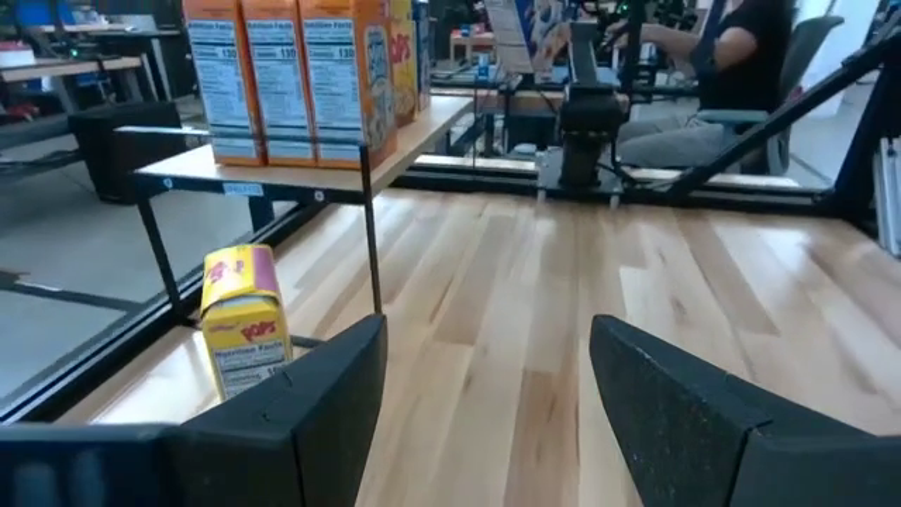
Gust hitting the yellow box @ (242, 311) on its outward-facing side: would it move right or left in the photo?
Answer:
right
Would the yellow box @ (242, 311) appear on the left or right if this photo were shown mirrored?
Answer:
right
